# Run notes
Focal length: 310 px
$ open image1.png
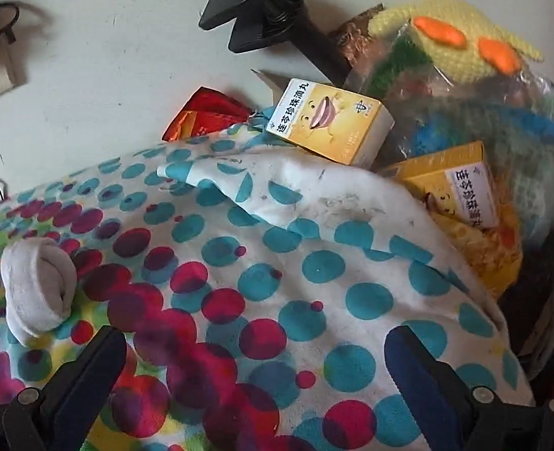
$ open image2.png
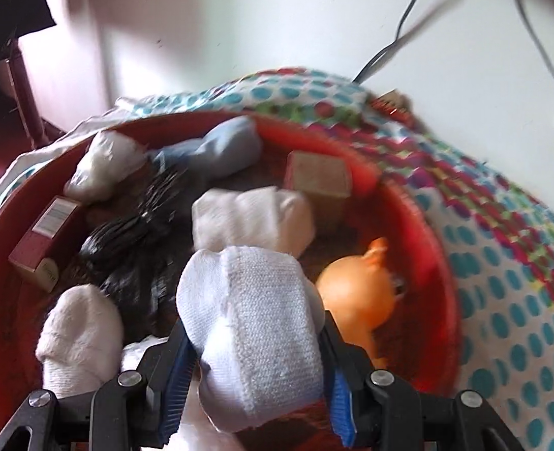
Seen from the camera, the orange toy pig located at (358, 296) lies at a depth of 6.2 inches.
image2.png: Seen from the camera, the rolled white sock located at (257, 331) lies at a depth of 3.6 inches.
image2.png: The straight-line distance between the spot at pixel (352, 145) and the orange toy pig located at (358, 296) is 9.2 inches.
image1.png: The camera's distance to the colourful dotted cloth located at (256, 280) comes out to 6.9 inches.
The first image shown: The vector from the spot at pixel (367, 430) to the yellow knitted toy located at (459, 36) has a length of 10.9 inches.
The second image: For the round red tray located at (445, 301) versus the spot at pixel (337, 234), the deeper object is the spot at pixel (337, 234).
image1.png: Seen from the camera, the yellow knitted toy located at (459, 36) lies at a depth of 7.4 inches.
